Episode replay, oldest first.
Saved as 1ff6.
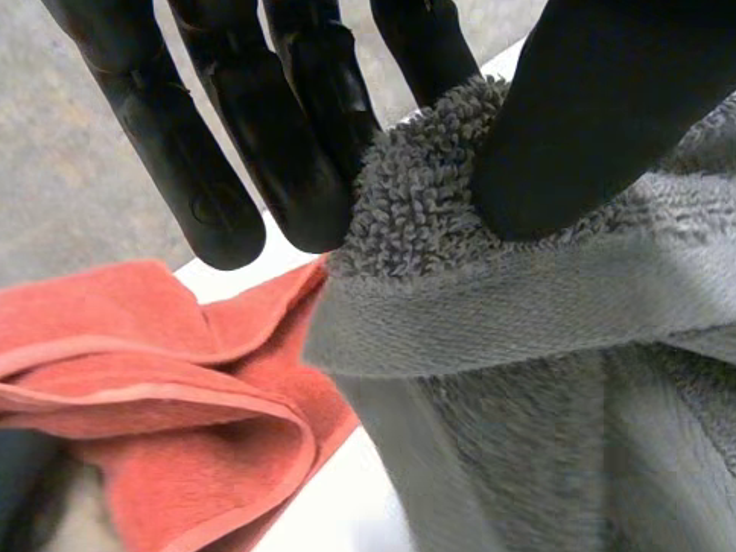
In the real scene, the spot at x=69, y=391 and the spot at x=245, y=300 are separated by 18.8 cm, point to point.
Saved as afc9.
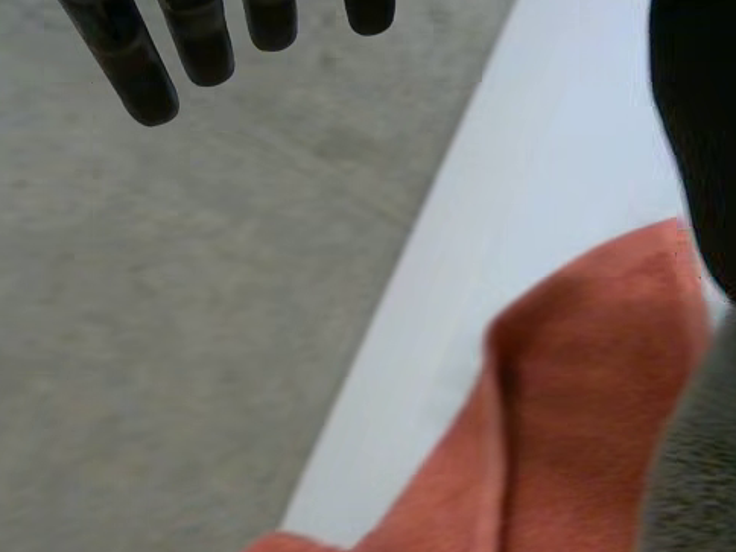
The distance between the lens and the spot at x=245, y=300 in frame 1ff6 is 44.6 cm.
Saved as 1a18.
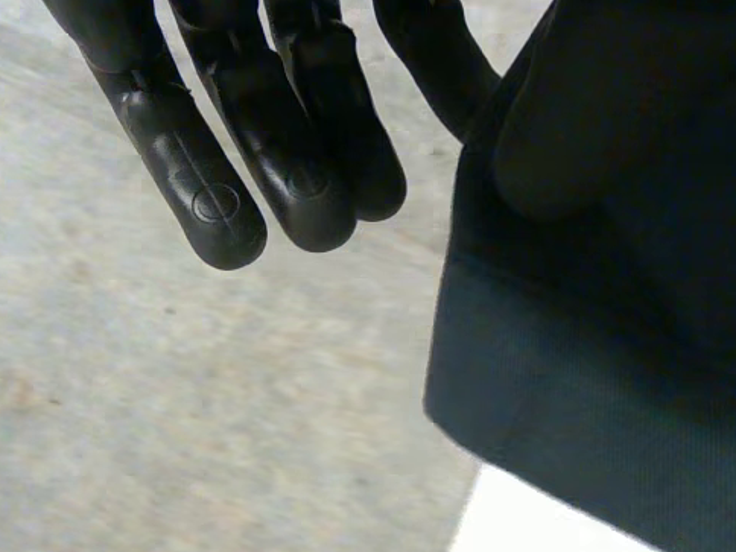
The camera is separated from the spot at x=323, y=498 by 53.9 cm.
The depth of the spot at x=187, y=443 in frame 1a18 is 53.2 cm.
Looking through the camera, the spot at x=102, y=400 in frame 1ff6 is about 25.4 cm away.
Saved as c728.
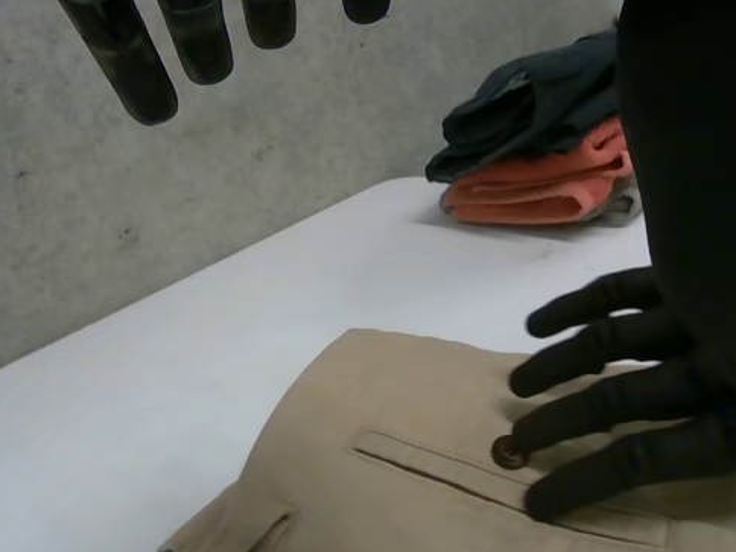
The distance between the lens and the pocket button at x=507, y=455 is 25.7 cm.
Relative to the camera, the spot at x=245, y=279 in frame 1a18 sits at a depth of 54.6 cm.
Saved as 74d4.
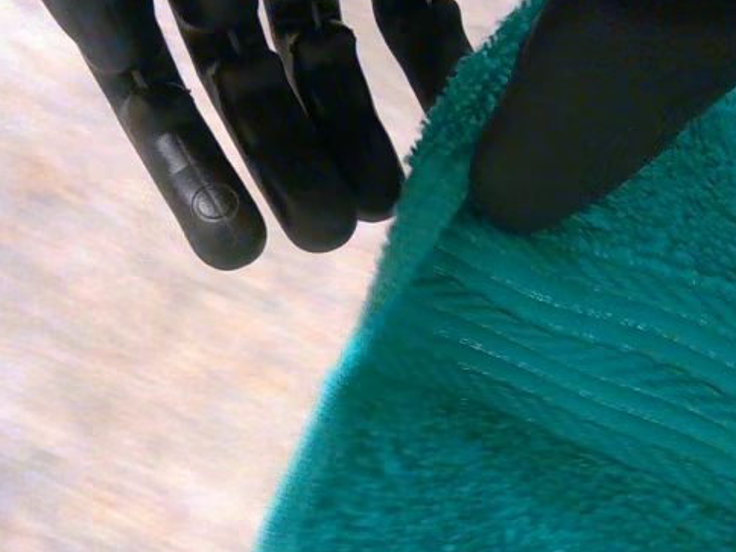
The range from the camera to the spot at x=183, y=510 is 55.0 cm.
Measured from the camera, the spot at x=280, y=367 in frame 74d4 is 56.3 cm away.
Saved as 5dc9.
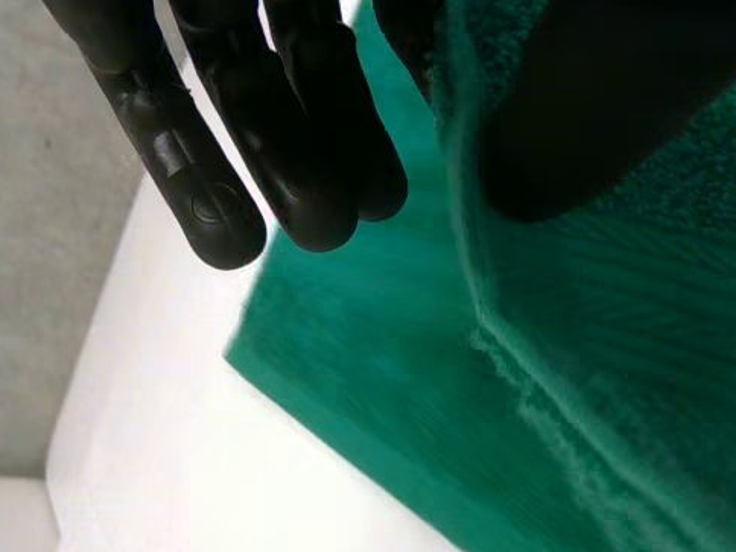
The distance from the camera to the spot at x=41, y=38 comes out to 61.0 cm.
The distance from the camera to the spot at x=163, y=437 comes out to 43.6 cm.
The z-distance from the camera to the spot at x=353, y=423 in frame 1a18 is 54.6 cm.
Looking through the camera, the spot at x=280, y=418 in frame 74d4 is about 56.7 cm away.
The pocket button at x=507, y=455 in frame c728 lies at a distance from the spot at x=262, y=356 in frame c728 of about 27.0 cm.
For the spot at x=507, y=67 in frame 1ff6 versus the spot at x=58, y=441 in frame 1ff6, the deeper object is the spot at x=507, y=67 in frame 1ff6.
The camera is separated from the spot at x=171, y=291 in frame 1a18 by 54.0 cm.
